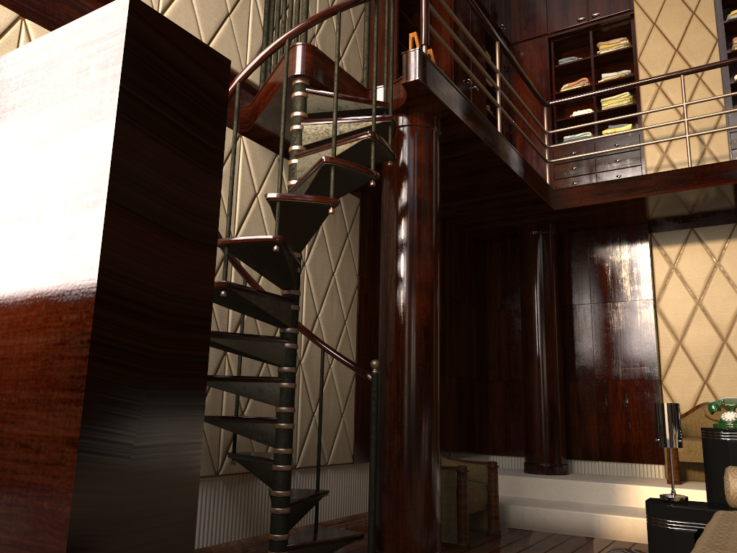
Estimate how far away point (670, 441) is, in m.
2.584
